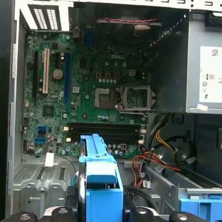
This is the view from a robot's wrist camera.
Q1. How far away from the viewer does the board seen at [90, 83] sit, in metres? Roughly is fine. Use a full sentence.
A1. The distance between the lens and the board seen at [90, 83] is 0.44m.

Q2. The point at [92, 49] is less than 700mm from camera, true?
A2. Yes

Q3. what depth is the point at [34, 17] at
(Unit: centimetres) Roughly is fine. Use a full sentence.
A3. Seen from the camera, the point at [34, 17] lies at a depth of 36cm.

